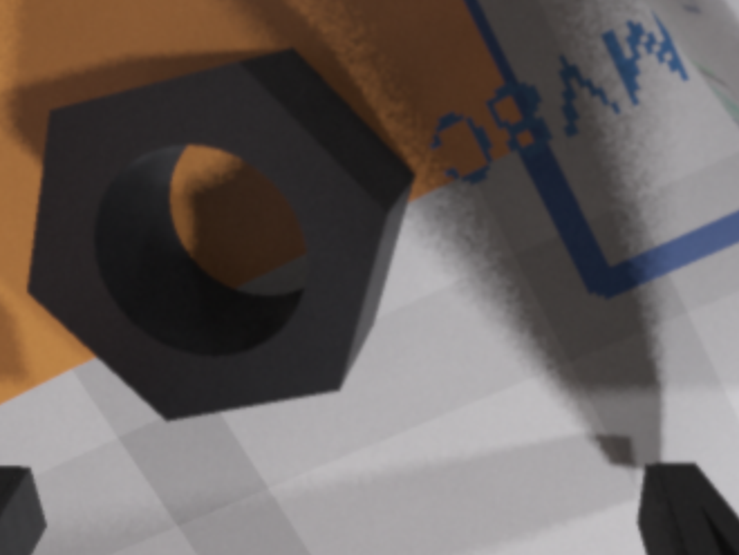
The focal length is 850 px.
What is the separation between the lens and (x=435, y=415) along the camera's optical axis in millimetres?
101

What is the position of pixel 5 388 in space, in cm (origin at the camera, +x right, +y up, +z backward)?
(-4.5, -1.4, -11.1)

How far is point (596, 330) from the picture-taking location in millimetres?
93

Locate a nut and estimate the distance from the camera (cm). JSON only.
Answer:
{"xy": [151, 276], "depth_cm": 9.1}

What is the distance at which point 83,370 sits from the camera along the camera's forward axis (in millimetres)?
108

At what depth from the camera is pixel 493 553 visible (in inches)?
4.15

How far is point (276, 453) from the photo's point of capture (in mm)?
107

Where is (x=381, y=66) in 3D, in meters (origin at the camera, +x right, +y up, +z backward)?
(0.001, 0.022, -0.088)

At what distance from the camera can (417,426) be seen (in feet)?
0.33

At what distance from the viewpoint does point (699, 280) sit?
3.50 inches

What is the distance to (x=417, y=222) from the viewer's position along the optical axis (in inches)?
3.67
